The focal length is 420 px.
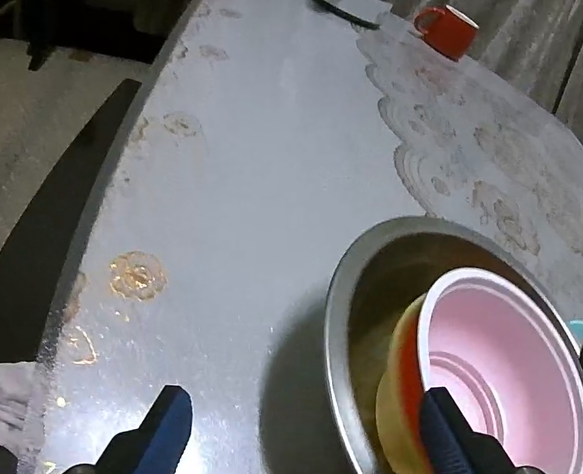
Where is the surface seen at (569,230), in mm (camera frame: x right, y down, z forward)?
(348, -16, 442)

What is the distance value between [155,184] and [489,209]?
11.67 inches

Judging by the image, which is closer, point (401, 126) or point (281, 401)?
point (281, 401)

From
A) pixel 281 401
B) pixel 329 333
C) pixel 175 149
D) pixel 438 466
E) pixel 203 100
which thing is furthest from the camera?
pixel 203 100

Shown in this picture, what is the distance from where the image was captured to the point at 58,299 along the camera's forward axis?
0.500ft

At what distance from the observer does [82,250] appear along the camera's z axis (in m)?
0.171

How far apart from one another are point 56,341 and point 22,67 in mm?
1839

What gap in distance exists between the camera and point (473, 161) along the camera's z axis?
420 millimetres

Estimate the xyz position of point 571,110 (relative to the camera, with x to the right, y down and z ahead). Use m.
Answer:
(1.357, -0.662, 1.652)

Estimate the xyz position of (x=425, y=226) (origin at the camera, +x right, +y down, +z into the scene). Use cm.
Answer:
(6.3, -0.6, 19.1)

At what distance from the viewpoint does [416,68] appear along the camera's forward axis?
21.94 inches

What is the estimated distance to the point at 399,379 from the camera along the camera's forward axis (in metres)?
0.128

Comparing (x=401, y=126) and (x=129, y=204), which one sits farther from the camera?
(x=401, y=126)

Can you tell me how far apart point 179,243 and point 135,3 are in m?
1.846

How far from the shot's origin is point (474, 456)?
74 millimetres

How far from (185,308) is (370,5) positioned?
571mm

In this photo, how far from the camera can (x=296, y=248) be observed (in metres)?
0.225

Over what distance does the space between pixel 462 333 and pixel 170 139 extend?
196mm

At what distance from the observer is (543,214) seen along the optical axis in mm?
429

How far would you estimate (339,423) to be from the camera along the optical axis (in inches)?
4.43

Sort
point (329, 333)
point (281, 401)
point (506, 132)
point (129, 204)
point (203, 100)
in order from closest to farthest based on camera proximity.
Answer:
point (329, 333), point (281, 401), point (129, 204), point (203, 100), point (506, 132)

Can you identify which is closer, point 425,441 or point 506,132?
point 425,441

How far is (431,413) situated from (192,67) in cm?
29.8
